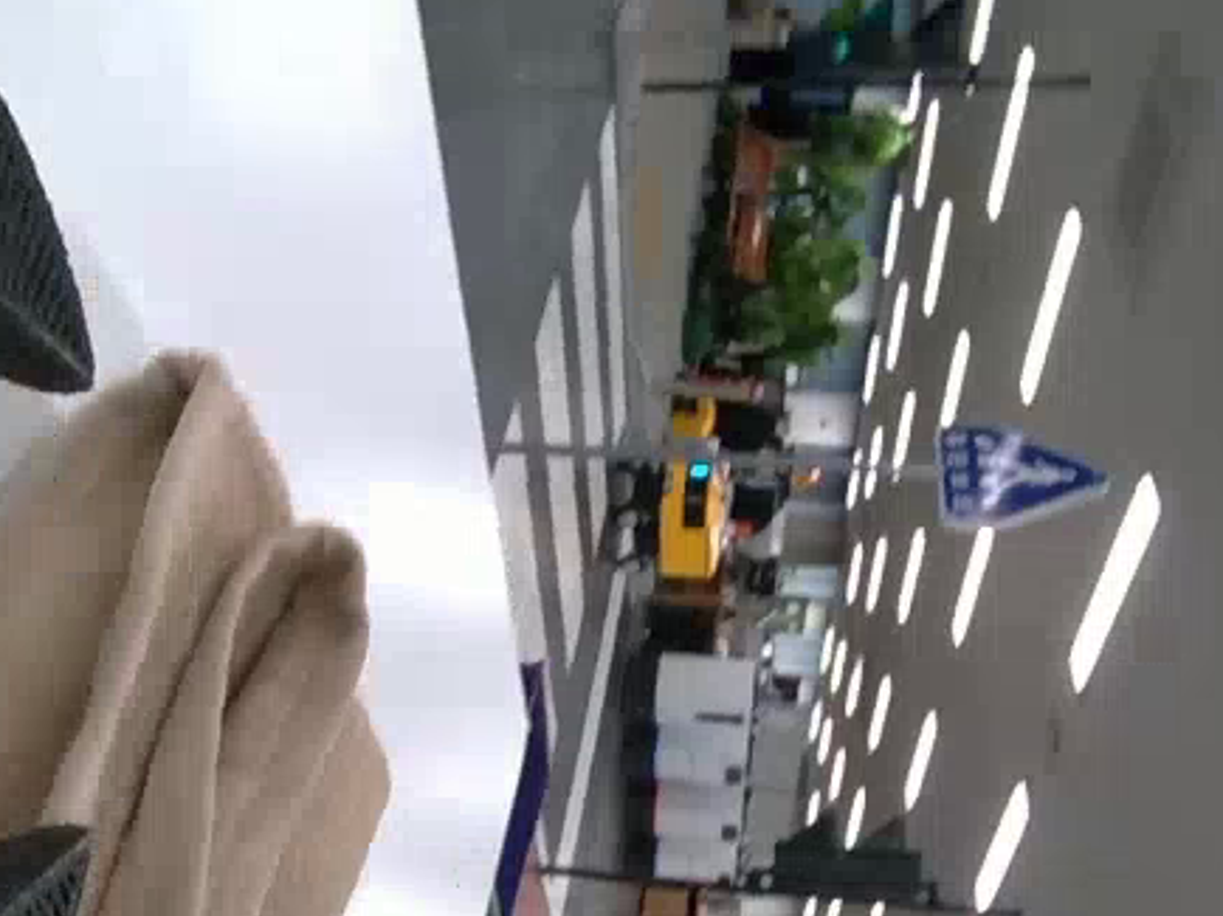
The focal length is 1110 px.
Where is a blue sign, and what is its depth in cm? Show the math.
Pixel: (1001, 477)
Endpoints: (942, 477), (1106, 477)
Apparent size = 1106 - 942 = 164 px
True size ~ 46.6 cm
Distance from the camera = focal length * true size / apparent size = 1110 * 46.6 / 164 = 315.4 cm
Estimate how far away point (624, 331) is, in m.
7.062
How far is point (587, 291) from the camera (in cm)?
584.5
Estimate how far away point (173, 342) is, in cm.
36.1
